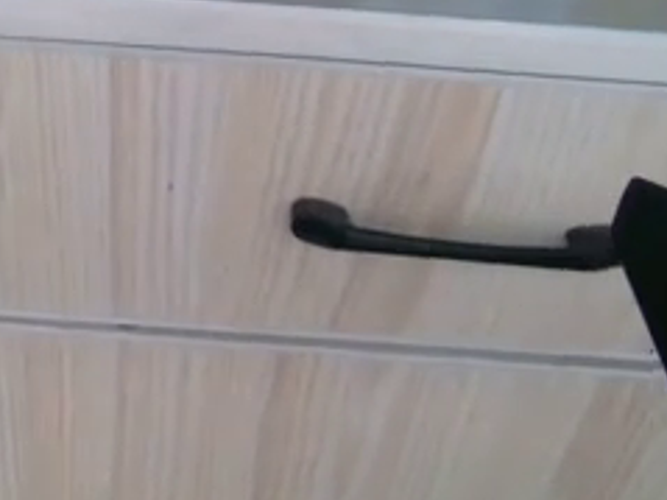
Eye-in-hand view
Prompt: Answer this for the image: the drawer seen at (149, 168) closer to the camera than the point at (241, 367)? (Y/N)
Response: Y

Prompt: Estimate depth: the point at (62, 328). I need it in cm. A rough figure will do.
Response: roughly 39 centimeters

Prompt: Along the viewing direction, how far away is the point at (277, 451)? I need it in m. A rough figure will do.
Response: roughly 0.45 meters

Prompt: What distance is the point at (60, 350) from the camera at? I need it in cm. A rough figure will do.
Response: roughly 40 centimeters

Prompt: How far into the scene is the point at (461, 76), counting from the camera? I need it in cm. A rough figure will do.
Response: roughly 33 centimeters

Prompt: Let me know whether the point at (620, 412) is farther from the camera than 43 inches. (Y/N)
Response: N

